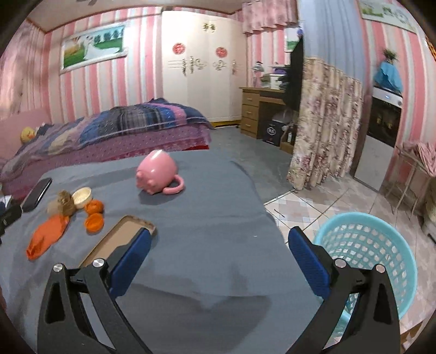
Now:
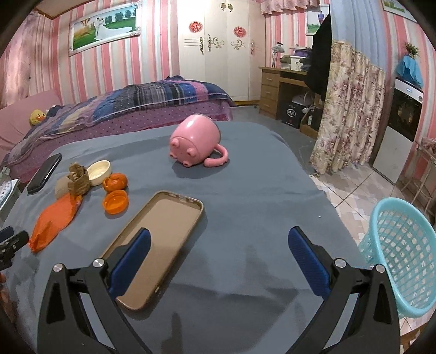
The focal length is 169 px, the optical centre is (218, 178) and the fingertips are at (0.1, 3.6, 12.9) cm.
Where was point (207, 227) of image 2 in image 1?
[158, 244]
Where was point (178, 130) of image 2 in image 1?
[142, 164]
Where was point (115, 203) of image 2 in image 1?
[94, 223]
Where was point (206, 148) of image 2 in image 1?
[164, 179]
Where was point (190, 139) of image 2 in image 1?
[150, 172]
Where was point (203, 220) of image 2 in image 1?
[155, 238]
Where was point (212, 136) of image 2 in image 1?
[169, 169]
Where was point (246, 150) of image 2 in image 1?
[202, 179]
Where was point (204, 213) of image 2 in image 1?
[157, 233]
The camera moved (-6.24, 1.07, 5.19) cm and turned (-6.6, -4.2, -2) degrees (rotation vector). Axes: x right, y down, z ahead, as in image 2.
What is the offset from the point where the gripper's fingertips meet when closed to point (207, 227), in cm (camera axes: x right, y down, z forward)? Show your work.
In image 1: (158, 244)
Lens distortion: too large to triangulate
Estimated depth ≈ 18.6 cm
Right of the camera ≈ -1.3 cm
Down from the camera ≈ 5.6 cm
Offset = (right, down, depth) - fingertips = (-1.3, 5.6, 18.6) - (0.1, 3.6, 12.9) = (-1.4, 2.0, 5.7) cm
If I closed now, would that point be between the fingertips? no
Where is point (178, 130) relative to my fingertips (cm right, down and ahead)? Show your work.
In image 1: (142, 164)
Lens distortion: too large to triangulate
Estimated depth ≈ 26.3 cm
Right of the camera ≈ -6.6 cm
Down from the camera ≈ -7.9 cm
Offset = (right, down, depth) - fingertips = (-6.6, -7.9, 26.3) - (0.1, 3.6, 12.9) = (-6.7, -11.5, 13.4) cm
If I closed now, would that point be between the fingertips? no
